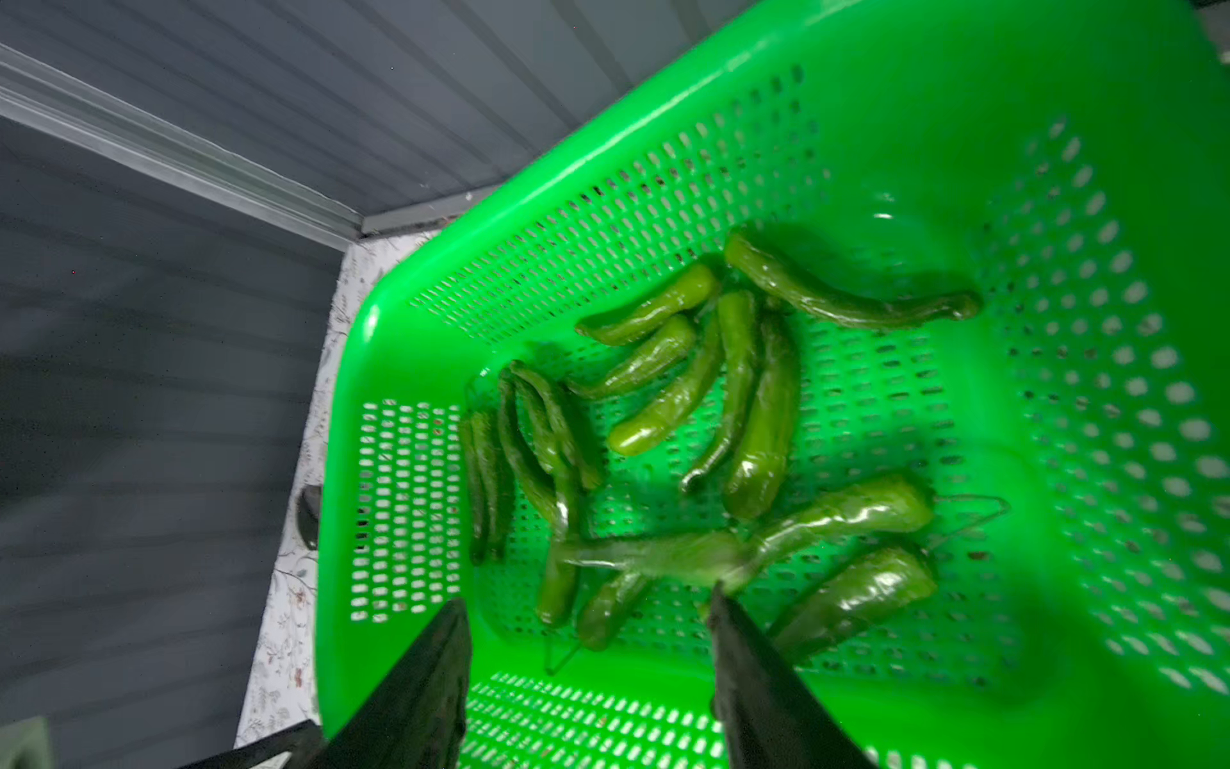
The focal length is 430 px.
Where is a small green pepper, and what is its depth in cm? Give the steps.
Pixel: (642, 430)
Endpoints: (623, 454), (721, 341)
Apparent size = sqrt((721 - 623)^2 + (454 - 341)^2) = 150 px
Actual size: about 7.5 cm
Depth = focal length * actual size / apparent size = 430 * 7.5 / 150 = 21.5 cm
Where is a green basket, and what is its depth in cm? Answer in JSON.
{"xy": [997, 148], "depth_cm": 14.1}
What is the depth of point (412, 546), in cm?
29.4
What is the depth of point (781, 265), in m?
0.193
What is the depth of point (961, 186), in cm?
16.2
